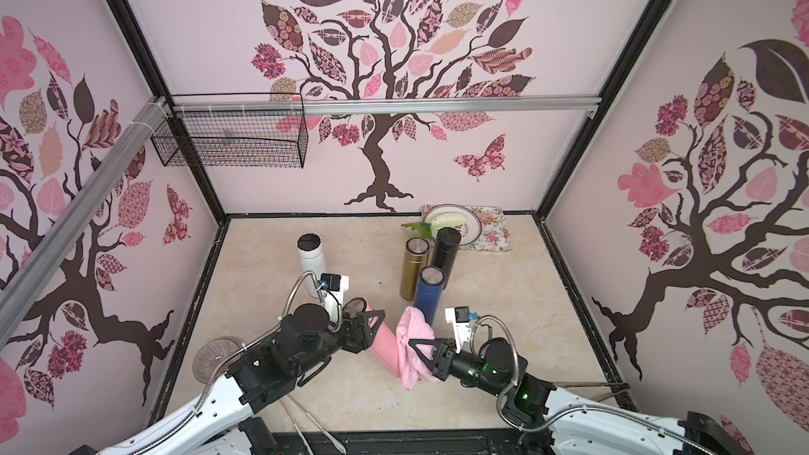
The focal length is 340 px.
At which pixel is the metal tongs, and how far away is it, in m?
(333, 439), 0.752 m
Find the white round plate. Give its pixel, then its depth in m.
(457, 216), 1.168 m
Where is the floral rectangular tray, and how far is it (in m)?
(495, 236), 1.175 m
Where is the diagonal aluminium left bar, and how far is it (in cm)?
(33, 279), 53.3 cm
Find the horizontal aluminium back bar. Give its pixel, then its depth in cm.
(178, 103), 93.0 cm
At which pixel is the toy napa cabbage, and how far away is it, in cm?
(439, 220), 115.5 cm
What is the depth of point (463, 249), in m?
1.124
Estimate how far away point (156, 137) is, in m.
0.833
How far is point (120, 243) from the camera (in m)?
0.771
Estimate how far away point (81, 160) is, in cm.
66.8
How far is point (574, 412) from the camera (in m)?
0.551
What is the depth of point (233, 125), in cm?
94.9
